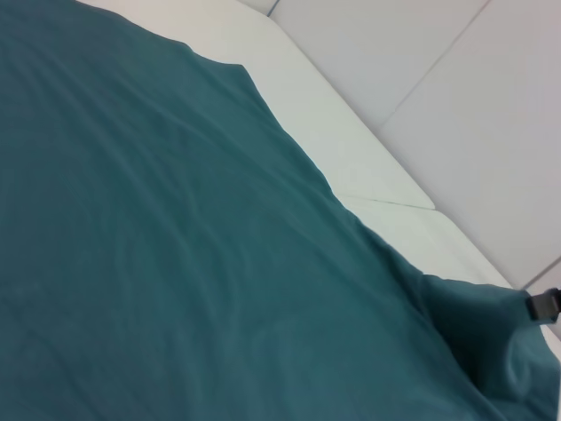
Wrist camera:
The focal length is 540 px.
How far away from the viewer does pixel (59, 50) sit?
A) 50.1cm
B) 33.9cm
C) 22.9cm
A) 50.1cm

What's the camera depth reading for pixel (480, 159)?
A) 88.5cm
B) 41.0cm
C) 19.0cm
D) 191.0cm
A) 88.5cm

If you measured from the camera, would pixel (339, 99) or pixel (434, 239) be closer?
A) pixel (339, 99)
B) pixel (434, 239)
B) pixel (434, 239)

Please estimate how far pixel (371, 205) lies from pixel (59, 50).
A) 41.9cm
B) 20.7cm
A) 41.9cm

